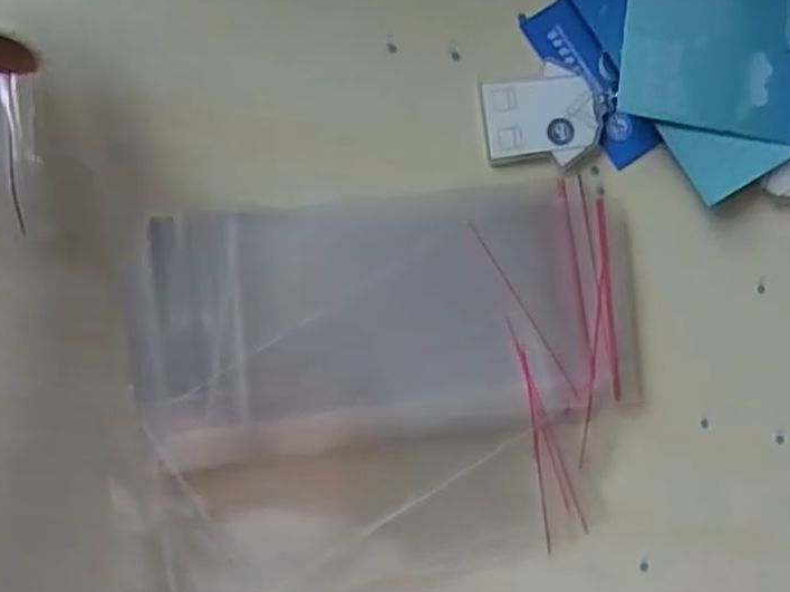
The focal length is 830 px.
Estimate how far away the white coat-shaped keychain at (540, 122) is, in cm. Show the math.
Endpoints: (482, 118), (600, 118)
True size ≈ 5.3 cm
Apparent size = 600 - 482 = 118 px
Distance from the camera = focal length * true size / apparent size = 830 * 5.3 / 118 = 37.3 cm
